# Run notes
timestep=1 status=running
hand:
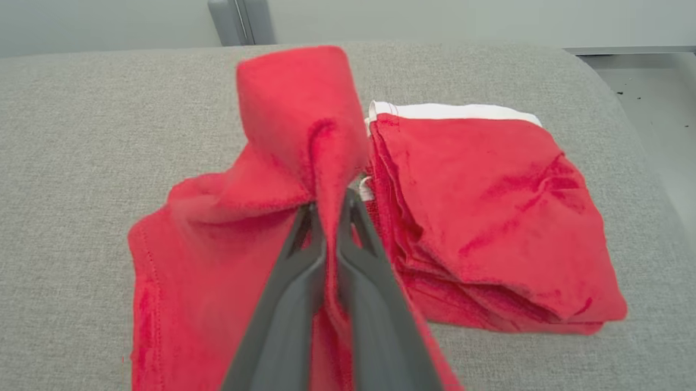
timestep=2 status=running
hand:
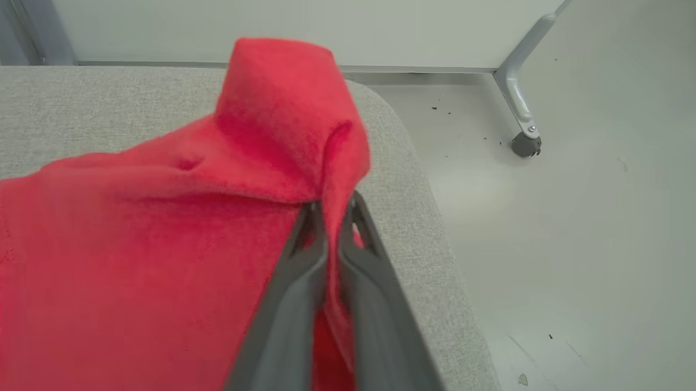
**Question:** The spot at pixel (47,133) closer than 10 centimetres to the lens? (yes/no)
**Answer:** No

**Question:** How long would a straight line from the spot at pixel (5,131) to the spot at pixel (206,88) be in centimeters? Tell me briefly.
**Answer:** About 14.7 centimetres apart.

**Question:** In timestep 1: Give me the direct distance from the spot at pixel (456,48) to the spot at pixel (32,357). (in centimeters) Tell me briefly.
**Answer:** roughly 45.1 centimetres

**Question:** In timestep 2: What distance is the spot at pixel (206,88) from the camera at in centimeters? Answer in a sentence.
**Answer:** The spot at pixel (206,88) sits about 30.9 centimetres away.

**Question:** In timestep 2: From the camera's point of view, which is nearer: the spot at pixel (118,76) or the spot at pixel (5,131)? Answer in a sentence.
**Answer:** The spot at pixel (5,131) is closest.

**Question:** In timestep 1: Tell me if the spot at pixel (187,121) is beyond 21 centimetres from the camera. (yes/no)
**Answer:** Yes

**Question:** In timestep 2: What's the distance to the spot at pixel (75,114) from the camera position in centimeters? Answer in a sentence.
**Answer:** That's 25.3 centimetres.

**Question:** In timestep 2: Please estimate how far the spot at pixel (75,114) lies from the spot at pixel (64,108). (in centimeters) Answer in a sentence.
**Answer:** It's about 1.0 centimetres.

